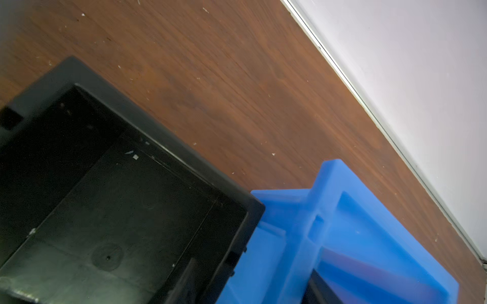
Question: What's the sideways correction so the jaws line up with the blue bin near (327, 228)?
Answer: Right: 41 millimeters.

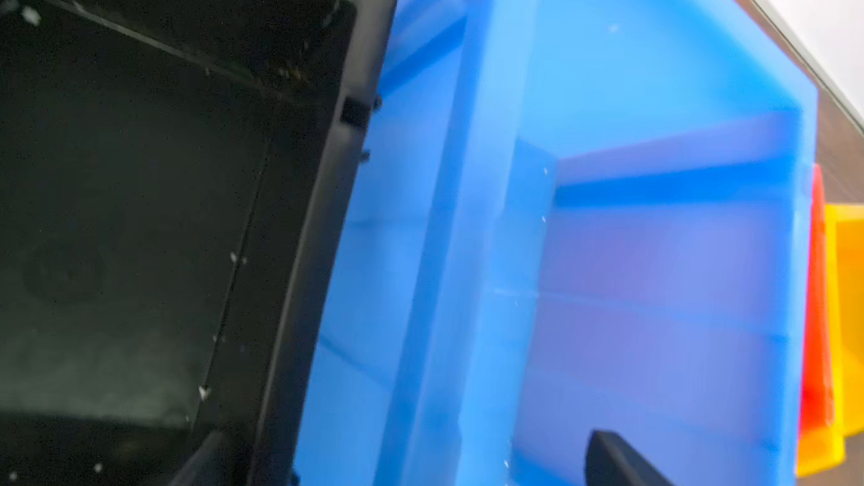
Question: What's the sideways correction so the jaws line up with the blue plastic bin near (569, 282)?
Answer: Right: 87 millimeters.

